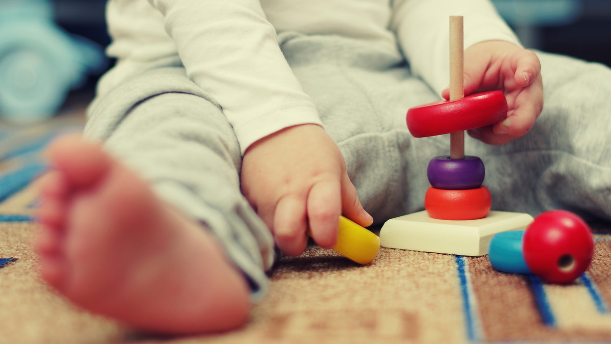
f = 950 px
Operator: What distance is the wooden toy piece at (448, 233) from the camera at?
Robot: About 62.2cm.
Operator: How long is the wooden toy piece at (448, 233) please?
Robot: About 10.1cm.
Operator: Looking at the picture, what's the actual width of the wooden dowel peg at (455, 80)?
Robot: About 0.8cm.
